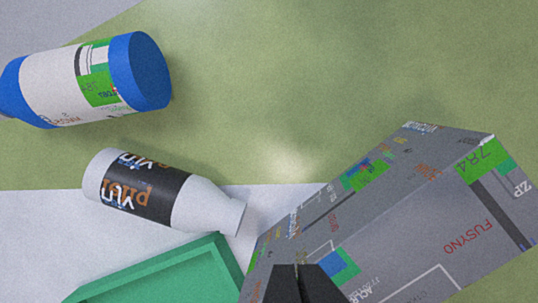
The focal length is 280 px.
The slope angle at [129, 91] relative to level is 31°.
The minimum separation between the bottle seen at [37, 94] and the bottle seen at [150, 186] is 23 millimeters.
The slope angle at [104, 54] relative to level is 24°.
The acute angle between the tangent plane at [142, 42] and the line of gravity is 0°.
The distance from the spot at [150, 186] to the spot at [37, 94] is 100 millimeters.
